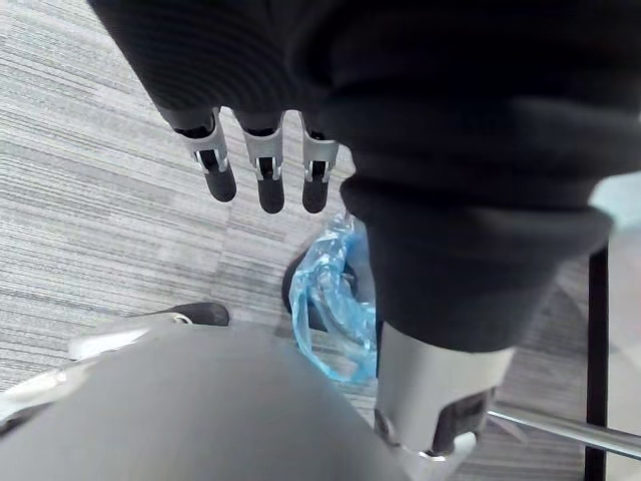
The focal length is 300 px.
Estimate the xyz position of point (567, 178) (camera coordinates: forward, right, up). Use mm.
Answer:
(43, 33, 10)

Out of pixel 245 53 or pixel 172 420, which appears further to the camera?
pixel 172 420

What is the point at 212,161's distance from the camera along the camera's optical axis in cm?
14.4

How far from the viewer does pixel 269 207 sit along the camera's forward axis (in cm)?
19.4

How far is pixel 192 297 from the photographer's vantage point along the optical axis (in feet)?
1.837

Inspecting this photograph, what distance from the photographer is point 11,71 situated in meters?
0.512

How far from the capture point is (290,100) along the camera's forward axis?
0.237 feet

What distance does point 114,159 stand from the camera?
0.550 metres

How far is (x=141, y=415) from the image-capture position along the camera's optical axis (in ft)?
0.317

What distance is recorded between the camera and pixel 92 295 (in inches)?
19.98

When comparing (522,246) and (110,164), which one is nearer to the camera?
(522,246)

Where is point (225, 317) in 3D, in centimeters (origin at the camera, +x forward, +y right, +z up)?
(56.6, -19.2, -12.6)

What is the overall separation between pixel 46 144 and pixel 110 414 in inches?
24.82

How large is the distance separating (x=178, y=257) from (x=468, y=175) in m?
0.599

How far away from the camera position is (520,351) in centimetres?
80.5

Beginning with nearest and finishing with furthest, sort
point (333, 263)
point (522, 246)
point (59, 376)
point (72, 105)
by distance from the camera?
point (522, 246)
point (59, 376)
point (333, 263)
point (72, 105)

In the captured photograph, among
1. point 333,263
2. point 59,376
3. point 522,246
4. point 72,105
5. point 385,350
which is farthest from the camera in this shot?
point 72,105

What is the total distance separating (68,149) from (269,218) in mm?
364

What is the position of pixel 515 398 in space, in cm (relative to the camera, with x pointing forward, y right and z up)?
(77.3, 47.5, -37.8)

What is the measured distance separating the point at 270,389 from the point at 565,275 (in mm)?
1089

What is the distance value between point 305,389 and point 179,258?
1.711ft

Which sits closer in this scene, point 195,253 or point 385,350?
point 385,350

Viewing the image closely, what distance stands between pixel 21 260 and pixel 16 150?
0.607ft
